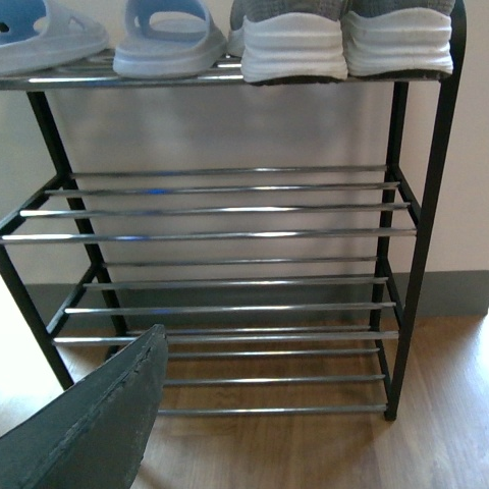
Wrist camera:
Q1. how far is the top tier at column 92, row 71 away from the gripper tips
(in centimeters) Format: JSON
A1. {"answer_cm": 38.2}

